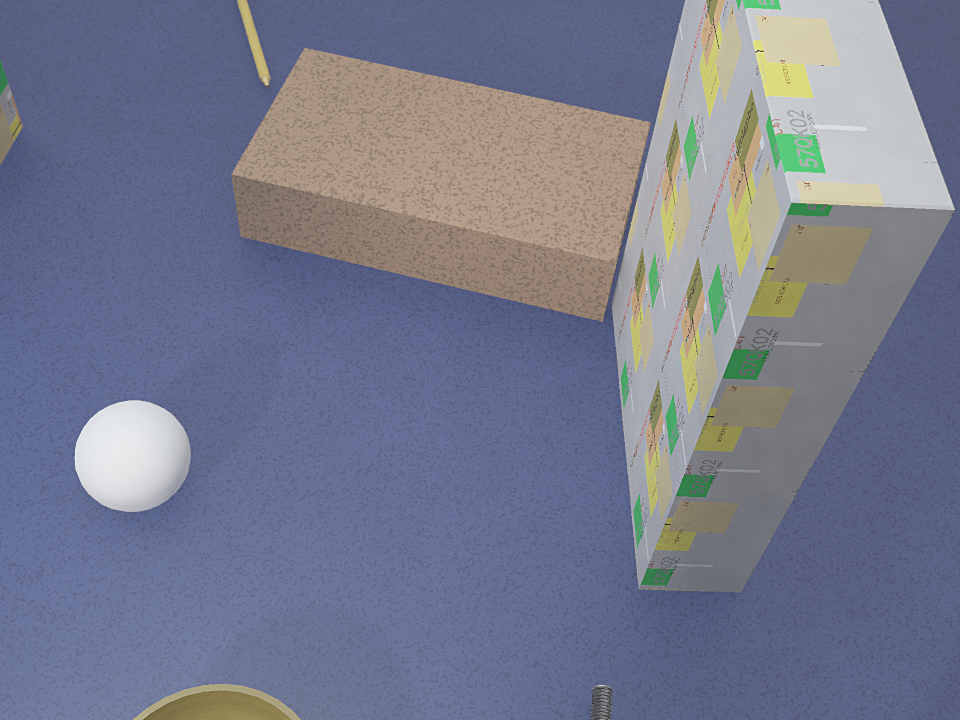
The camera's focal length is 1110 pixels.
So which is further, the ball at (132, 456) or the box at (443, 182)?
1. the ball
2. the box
2.
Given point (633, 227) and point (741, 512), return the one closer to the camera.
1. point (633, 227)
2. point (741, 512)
2.
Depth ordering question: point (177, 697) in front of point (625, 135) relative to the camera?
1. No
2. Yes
2.
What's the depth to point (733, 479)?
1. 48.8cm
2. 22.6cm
1.
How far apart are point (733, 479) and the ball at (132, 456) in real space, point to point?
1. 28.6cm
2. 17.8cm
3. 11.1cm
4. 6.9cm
1.
